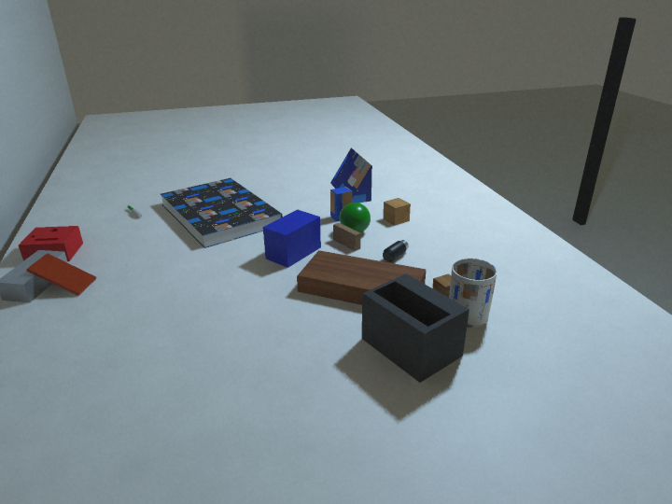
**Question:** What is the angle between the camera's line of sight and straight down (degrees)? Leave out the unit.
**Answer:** 61

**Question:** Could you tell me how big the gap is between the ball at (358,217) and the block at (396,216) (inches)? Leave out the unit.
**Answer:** 1.9

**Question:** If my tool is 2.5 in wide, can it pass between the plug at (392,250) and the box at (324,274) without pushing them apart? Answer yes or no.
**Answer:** no

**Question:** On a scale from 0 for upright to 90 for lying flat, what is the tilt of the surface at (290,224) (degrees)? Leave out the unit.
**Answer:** 90

